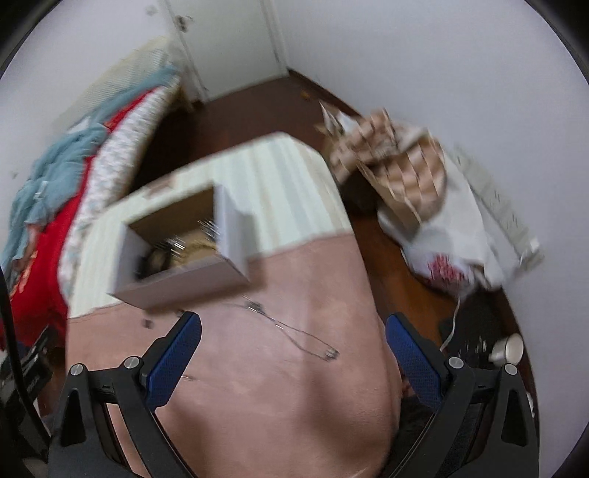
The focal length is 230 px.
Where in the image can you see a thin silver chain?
(291, 331)

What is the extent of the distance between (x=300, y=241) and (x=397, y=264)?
1.744ft

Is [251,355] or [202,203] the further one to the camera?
[202,203]

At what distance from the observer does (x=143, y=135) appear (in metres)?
0.762

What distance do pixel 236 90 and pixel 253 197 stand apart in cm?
218.6

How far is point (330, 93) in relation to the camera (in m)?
1.267

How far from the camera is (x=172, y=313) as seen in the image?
10.56 inches

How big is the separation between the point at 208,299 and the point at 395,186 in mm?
586

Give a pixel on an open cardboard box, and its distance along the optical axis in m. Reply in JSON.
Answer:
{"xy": [184, 283], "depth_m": 0.235}

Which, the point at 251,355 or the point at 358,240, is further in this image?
the point at 358,240

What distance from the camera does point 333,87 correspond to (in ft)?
3.899

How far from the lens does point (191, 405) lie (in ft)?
0.668

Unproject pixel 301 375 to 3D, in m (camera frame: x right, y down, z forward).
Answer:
(0.009, 0.130, 0.210)

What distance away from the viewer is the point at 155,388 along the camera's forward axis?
0.056 meters

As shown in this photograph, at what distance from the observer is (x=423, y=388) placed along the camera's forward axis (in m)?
0.064

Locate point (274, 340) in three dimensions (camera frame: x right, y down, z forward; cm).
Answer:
(-2.1, 9.9, 23.3)

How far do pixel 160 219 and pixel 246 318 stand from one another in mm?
195

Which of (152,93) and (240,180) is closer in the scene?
(240,180)

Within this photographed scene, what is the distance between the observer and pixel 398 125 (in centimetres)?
66.7
